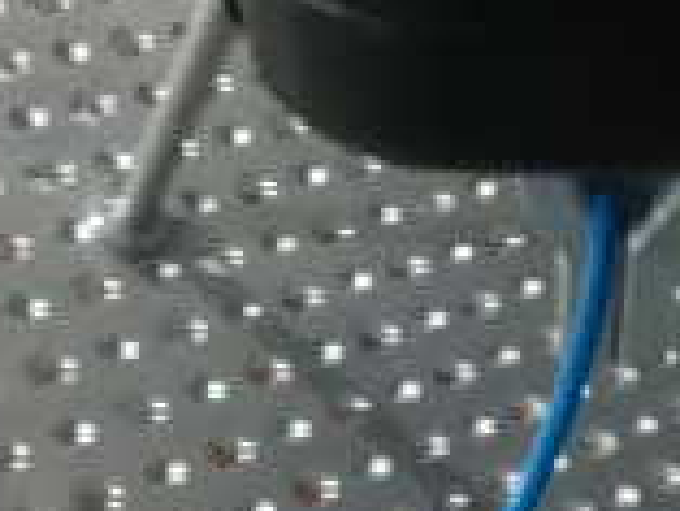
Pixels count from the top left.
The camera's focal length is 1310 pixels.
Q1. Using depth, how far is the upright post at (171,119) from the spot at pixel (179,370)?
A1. 5.9 cm

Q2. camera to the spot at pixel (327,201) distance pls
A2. 31.5 cm

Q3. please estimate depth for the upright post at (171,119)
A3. 25.7 cm

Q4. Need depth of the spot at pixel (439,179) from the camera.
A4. 32.8 cm

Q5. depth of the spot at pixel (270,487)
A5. 28.4 cm

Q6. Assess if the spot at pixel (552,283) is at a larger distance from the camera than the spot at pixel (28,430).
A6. Yes

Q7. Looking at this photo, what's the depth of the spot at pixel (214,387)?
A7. 29.1 cm

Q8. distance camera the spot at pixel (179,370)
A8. 28.8 cm

